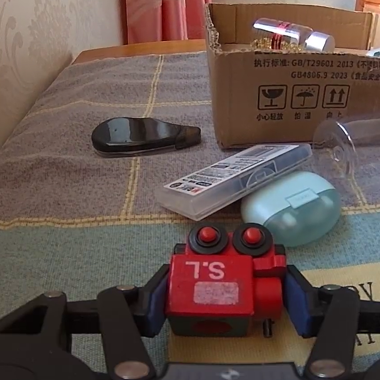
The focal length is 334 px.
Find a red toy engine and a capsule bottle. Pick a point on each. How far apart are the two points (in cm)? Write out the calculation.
Red toy engine: at (222, 287), depth ≈ 12.9 cm
Capsule bottle: at (293, 34), depth ≈ 32.9 cm
Gap across the image ≈ 22.3 cm
Depth gap = 32.9 - 12.9 = 20.0 cm
Distance = √(gap across the image² + depth gap²) = √(22.3² + 20.0²) = 30.0 cm
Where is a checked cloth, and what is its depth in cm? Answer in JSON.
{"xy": [32, 223], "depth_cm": 19.2}
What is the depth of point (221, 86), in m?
0.216
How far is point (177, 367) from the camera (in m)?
0.061
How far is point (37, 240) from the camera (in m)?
0.183
